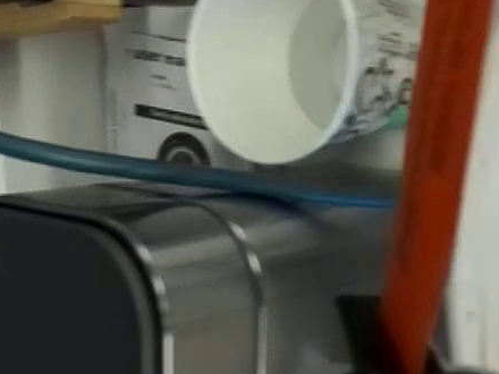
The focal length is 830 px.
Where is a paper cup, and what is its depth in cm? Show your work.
Position in the image: (299, 37)
Edge pixels: (194, 13), (394, 114)
Apparent span = √((394 - 194)² + (114 - 13)²) = 224 px
Real span ≈ 9.4 cm
Distance = focal length × real span / apparent span = 830 × 9.4 / 224 = 34.8 cm
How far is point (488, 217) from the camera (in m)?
0.30
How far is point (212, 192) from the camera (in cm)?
33.0
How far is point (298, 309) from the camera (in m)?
0.31
